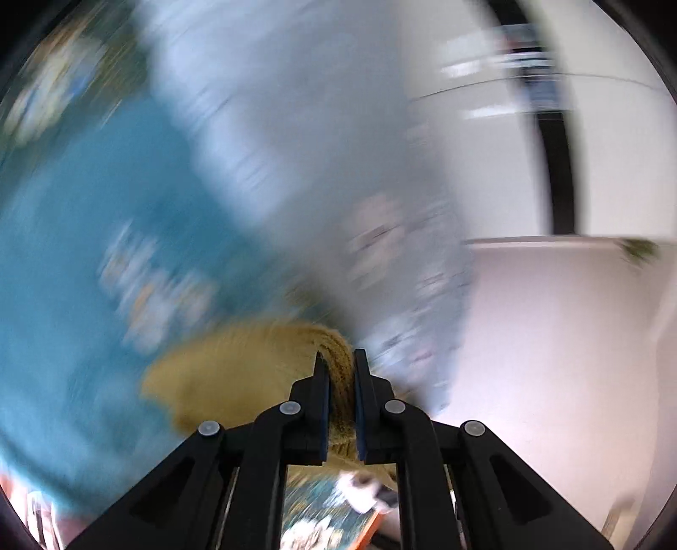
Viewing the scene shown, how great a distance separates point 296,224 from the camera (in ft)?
1.686

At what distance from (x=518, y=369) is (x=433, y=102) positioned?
5.477 ft

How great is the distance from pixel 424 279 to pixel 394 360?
0.336 meters

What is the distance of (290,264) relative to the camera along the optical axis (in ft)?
1.686

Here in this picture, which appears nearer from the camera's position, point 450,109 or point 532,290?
point 450,109

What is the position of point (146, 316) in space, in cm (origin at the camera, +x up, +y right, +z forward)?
(-4.5, -29.1, 31.9)

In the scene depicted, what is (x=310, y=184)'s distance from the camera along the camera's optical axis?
0.529 m

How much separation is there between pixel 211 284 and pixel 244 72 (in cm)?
42.9

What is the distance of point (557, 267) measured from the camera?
1323 millimetres

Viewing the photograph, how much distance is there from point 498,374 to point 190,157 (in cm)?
190.8

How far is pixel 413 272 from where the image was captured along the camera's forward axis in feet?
2.899

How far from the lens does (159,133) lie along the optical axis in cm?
28.5

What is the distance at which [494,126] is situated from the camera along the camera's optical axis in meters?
0.908

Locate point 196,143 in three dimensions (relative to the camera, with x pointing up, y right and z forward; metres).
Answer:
(0.234, -0.229, 0.332)

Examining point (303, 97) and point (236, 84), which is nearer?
point (236, 84)

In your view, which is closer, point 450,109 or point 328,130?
point 328,130

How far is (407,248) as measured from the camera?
846mm

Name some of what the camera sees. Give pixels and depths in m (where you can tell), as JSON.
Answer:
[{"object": "white wall", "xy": [550, 360], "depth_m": 1.249}, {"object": "mustard-yellow knitted garment", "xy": [237, 372]}, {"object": "teal patterned bedspread", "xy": [64, 237]}]
